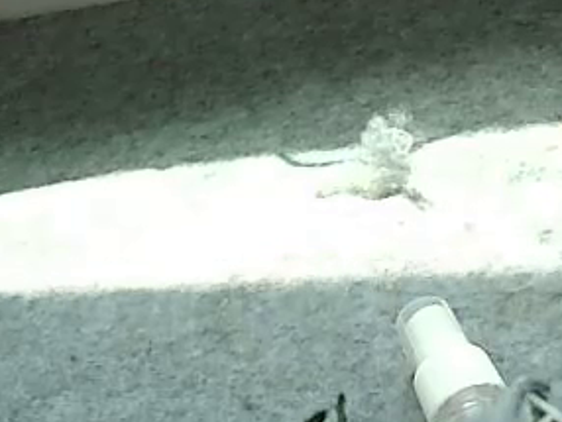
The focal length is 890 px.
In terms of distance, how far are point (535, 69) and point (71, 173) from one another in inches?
7.79

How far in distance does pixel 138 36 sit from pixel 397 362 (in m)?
0.261

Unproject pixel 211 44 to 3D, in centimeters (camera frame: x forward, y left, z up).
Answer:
(43.9, 3.3, 7.9)

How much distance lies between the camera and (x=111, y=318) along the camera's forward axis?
31.6cm

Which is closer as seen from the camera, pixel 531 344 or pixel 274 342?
pixel 531 344

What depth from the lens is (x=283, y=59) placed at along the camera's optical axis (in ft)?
1.349

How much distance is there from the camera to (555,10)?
381 mm

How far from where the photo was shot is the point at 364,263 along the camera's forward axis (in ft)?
0.986

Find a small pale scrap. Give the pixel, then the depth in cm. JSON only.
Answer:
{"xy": [374, 161], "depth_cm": 33.0}

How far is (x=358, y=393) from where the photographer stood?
0.260 m

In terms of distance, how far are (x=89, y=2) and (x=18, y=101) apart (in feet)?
0.276

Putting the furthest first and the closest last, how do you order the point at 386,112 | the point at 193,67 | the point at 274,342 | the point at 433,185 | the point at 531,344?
the point at 193,67
the point at 386,112
the point at 433,185
the point at 274,342
the point at 531,344

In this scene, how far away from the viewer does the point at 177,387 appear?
0.928 feet

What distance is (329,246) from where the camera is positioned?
312 mm

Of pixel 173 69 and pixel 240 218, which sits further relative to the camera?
pixel 173 69

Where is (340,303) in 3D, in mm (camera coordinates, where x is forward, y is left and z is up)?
(290, -20, -30)

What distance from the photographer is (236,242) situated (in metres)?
0.327

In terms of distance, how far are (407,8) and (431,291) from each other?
178mm
